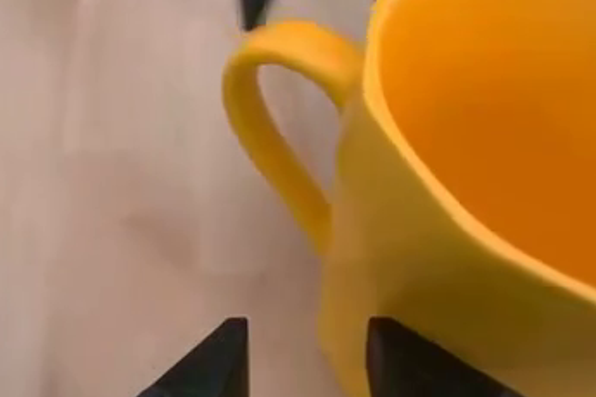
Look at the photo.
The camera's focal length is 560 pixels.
(1) Is the gripper's horizontal pixel coordinate larger or smaller than the mug at [567, 218]'s, when x is measured from the left edge of the camera image?
Solution: smaller
(2) For an observer opposite the camera and looking at it, does the mug at [567, 218] appear to the left of the handle at [294, 45]?
Solution: yes
